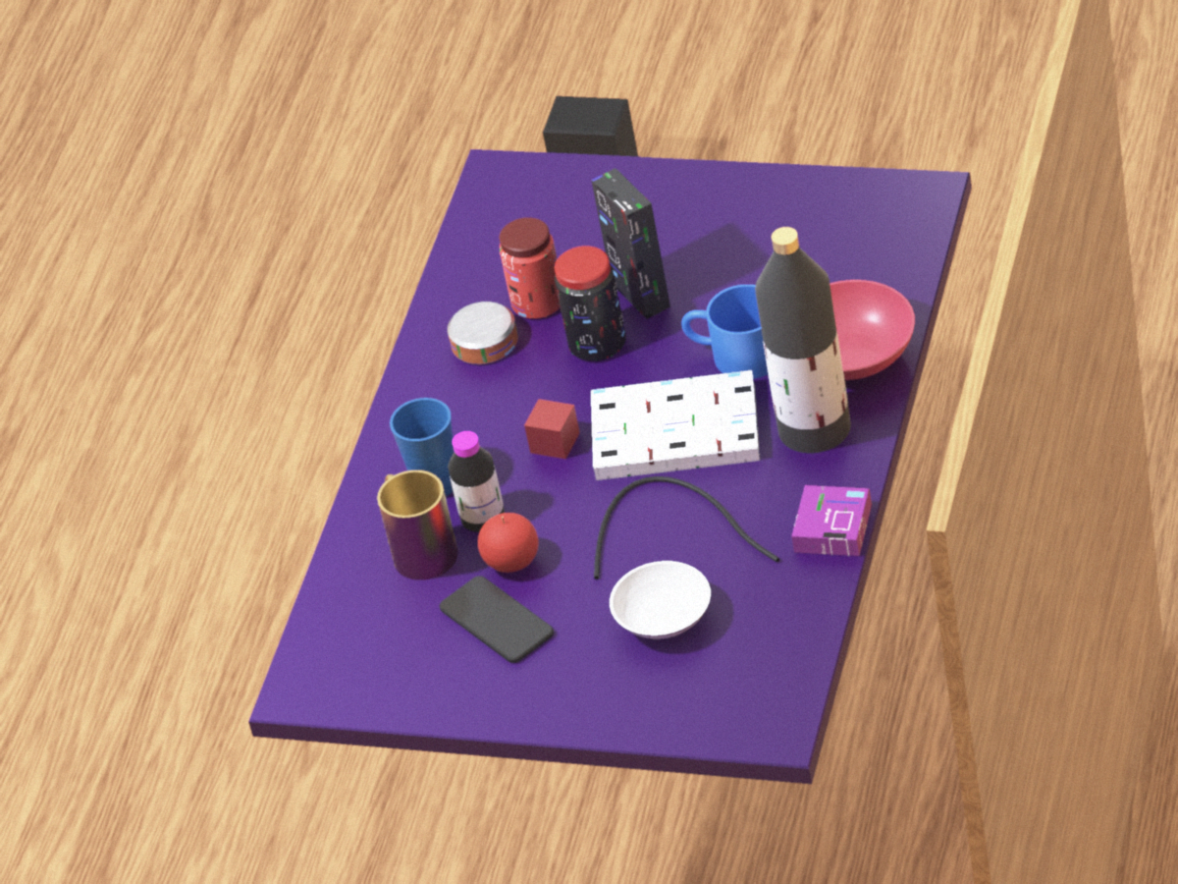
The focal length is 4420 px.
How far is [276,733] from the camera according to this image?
5.138m

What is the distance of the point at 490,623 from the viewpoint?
5.178m

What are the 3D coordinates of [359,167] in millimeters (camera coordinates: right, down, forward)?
(-373, -447, 7201)

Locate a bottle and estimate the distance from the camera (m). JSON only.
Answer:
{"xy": [802, 348], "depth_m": 5.196}

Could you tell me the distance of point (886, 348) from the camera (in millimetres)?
5420

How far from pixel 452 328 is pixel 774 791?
3.125ft

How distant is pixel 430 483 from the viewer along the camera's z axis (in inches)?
206.41

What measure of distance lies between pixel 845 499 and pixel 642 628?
0.953 ft

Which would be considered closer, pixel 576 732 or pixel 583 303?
pixel 576 732

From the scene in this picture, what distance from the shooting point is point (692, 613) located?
5.143 metres

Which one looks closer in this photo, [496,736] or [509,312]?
[496,736]

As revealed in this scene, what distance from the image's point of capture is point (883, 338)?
5434 mm

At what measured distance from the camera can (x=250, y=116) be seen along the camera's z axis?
288.93 inches

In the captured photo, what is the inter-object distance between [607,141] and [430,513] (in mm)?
1617

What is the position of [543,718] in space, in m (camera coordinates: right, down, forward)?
(-0.052, 0.317, 5.068)

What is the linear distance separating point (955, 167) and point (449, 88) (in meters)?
0.888

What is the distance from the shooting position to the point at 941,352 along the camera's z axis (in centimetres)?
668.3

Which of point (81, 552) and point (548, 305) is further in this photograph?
point (81, 552)
